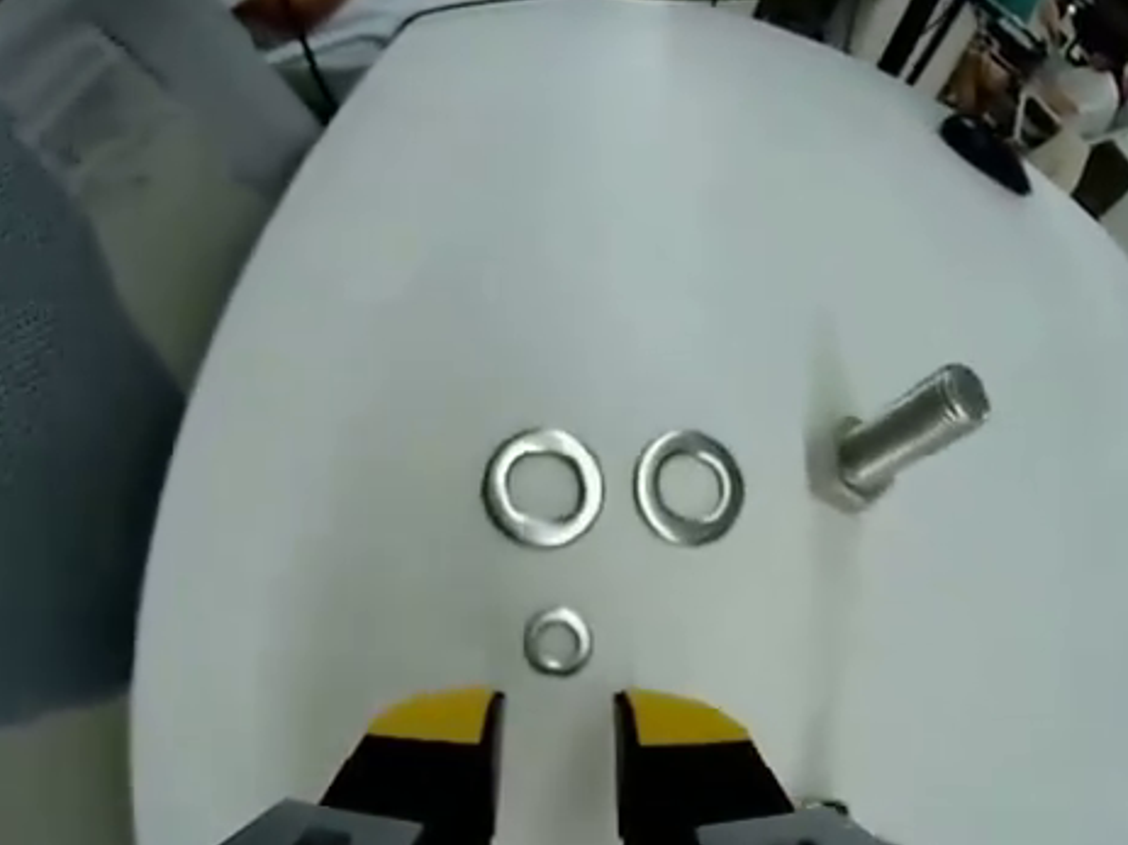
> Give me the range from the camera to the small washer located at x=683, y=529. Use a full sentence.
From the lens, the small washer located at x=683, y=529 is about 5.8 in away.
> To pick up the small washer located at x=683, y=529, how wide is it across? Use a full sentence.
The small washer located at x=683, y=529 has a width of 1.4 in.
